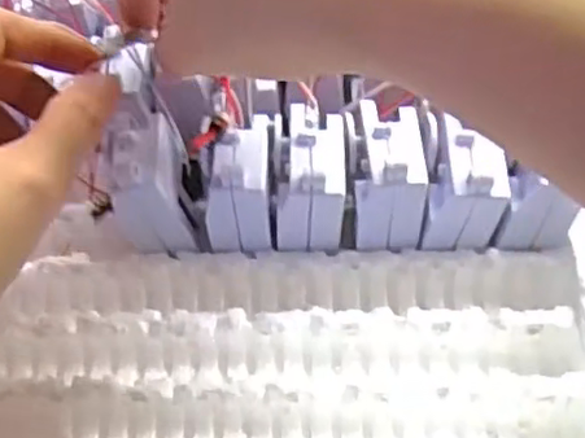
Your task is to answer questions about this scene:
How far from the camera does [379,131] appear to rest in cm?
28.0

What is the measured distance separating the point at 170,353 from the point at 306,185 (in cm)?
8.2

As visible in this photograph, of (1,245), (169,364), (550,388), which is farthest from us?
(169,364)

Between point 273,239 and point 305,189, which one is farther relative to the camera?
point 273,239

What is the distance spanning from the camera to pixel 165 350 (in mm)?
291

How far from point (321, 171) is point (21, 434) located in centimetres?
14.4

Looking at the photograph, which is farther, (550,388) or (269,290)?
(269,290)

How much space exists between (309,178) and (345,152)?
0.021m

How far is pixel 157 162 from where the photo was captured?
27.6 cm

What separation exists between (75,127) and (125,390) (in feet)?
0.304

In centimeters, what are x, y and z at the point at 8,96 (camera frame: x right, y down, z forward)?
(-10.3, -4.4, 28.3)

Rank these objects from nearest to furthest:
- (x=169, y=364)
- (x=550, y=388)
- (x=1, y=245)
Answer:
(x=1, y=245) → (x=550, y=388) → (x=169, y=364)

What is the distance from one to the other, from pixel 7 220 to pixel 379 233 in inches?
5.21

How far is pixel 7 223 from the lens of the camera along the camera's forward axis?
0.225 metres

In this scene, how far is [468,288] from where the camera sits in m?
0.298

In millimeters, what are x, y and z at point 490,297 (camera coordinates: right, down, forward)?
(73, 29, 297)

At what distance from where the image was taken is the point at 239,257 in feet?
0.975

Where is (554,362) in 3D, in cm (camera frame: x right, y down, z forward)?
(9.1, 5.0, 28.1)

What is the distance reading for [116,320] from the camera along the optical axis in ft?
0.929

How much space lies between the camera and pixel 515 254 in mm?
293

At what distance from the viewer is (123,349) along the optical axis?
29.1cm

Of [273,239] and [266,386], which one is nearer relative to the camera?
[266,386]

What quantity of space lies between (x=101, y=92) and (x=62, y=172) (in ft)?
0.121
